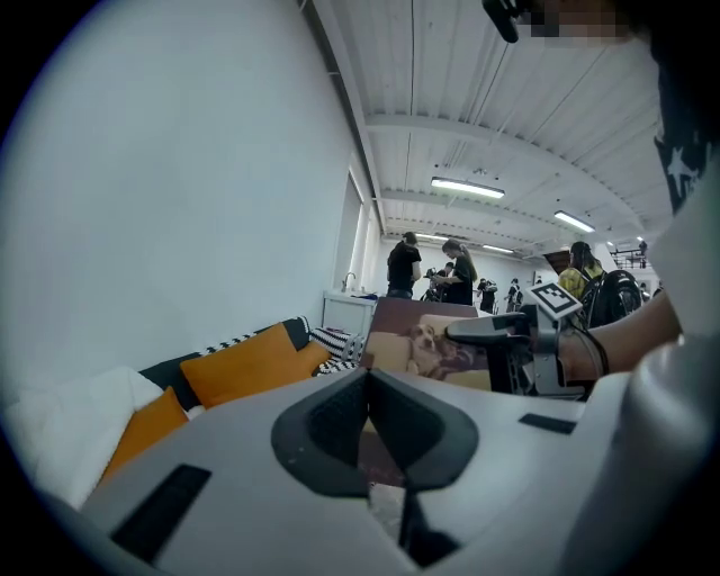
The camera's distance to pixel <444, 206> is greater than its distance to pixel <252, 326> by 8.1 feet.
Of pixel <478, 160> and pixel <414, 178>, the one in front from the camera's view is pixel <478, 160>.
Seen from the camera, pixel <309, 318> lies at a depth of 4.6 feet.
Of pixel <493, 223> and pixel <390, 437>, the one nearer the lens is pixel <390, 437>.
